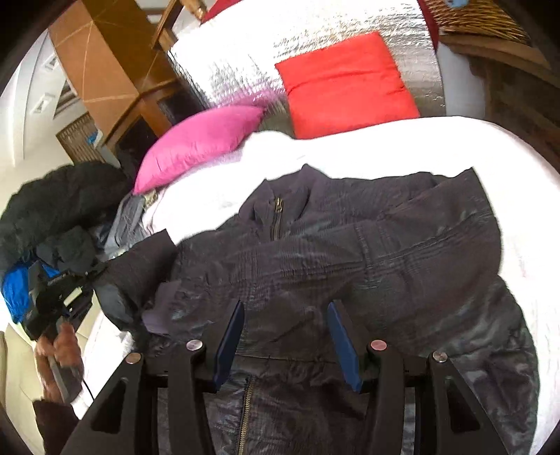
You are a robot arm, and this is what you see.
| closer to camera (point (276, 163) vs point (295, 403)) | point (295, 403) |
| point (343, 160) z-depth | 36.8 cm |
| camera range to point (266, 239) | 29.0 cm |
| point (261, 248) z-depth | 28.2 cm |
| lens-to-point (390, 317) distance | 15.5 cm |
